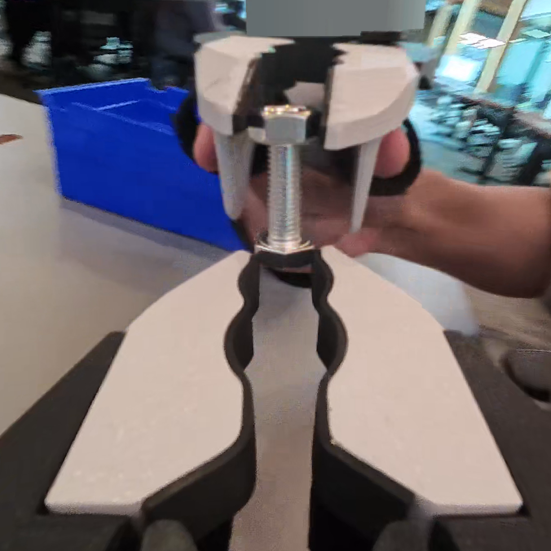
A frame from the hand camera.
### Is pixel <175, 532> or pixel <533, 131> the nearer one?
Pixel <175, 532>.

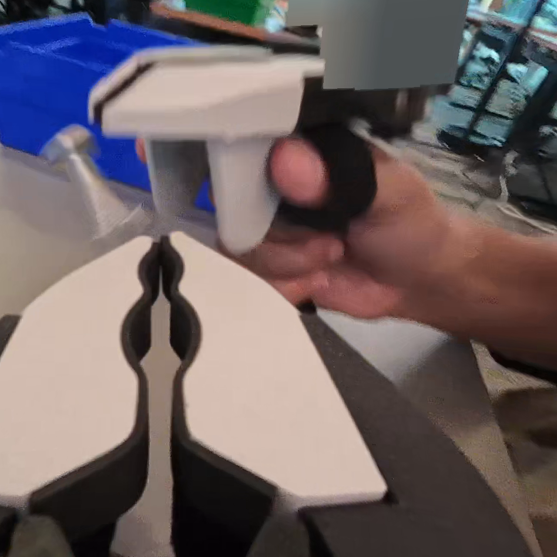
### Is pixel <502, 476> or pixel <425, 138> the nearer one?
Pixel <502, 476>.

